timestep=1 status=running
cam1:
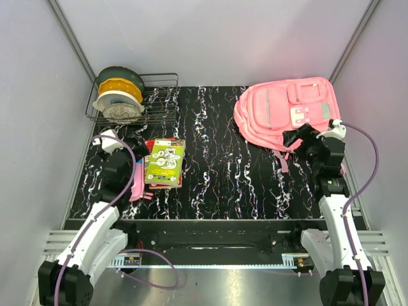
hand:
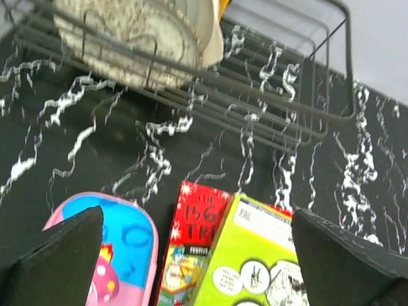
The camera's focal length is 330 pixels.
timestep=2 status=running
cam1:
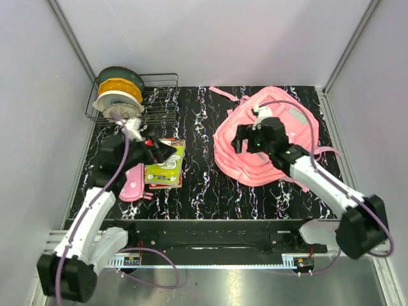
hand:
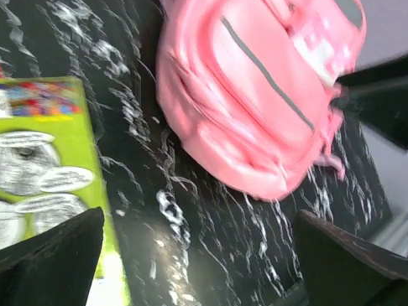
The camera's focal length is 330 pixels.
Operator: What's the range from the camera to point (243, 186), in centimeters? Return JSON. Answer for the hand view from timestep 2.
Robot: {"value_cm": 40.8}
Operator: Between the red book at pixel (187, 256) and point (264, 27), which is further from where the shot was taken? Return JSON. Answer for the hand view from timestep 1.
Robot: {"value": "point (264, 27)"}
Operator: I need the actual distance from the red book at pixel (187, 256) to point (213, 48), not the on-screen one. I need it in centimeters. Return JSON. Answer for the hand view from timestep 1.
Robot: {"value_cm": 22.6}
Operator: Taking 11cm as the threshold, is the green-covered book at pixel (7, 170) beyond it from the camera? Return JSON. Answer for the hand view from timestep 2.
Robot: {"value": true}
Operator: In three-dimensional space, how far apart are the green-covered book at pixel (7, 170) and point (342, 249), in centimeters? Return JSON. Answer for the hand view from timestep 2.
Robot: {"value_cm": 23.1}
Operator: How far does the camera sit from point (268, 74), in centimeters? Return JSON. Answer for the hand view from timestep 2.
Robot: {"value_cm": 44.5}
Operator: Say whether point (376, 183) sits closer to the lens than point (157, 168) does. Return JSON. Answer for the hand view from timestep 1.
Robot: {"value": false}
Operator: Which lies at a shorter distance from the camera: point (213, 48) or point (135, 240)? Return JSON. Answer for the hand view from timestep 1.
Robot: {"value": "point (135, 240)"}
